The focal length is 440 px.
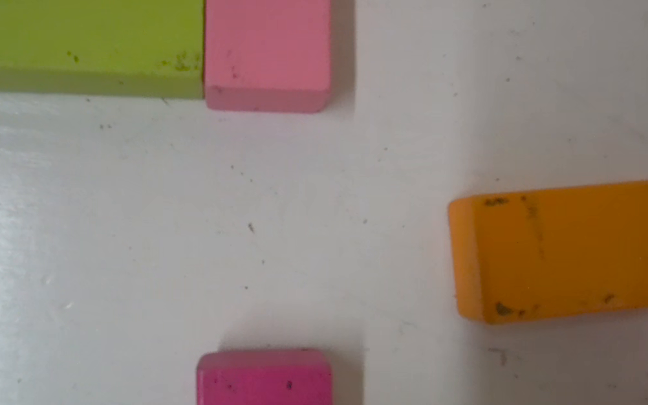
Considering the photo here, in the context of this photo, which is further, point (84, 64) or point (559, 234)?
point (559, 234)

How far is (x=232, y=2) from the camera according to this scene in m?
0.099

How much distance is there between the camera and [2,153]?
3.69 inches

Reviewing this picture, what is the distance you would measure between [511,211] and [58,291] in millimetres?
107

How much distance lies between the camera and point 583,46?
5.34 inches

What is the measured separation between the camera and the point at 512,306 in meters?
0.107

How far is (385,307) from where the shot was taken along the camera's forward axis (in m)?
0.114

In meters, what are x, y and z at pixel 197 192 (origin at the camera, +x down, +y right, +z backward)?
(-0.002, -0.031, -0.104)

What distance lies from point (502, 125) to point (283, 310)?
0.074 metres

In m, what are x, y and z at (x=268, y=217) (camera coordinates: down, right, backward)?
(0.004, -0.015, -0.108)

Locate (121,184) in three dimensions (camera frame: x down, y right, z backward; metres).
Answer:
(-0.004, -0.049, -0.100)

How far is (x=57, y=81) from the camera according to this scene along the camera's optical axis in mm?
92

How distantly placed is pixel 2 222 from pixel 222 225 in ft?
0.171

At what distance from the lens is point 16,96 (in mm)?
96

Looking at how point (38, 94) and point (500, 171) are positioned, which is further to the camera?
point (500, 171)

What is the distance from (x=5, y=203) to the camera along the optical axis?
0.092 m

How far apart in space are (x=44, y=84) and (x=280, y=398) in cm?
8.3

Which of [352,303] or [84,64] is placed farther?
[352,303]

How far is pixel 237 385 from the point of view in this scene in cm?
8.5

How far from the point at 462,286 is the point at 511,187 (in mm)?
31

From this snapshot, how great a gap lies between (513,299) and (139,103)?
0.098m
